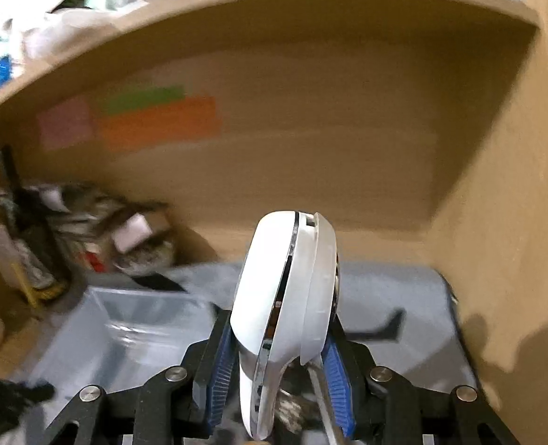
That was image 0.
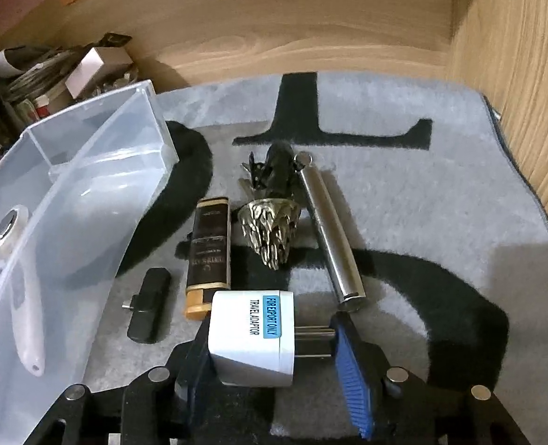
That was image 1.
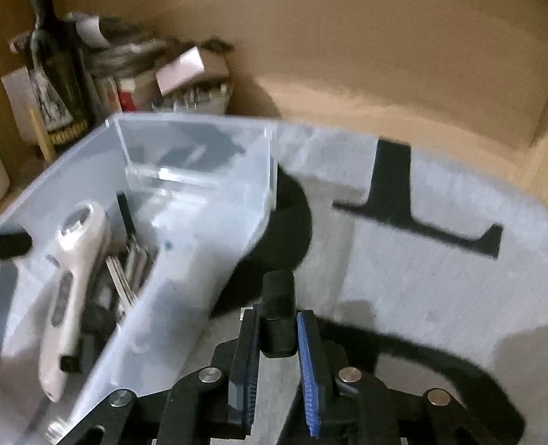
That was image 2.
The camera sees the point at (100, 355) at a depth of 5.1 inches.
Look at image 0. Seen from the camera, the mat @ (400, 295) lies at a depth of 13.5 inches.
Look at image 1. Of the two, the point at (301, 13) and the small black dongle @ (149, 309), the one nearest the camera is the small black dongle @ (149, 309).
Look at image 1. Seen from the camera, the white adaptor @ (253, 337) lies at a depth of 3.6 inches.
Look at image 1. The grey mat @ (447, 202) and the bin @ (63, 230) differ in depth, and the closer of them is the bin.
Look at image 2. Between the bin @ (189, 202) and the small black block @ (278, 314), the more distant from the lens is the bin.
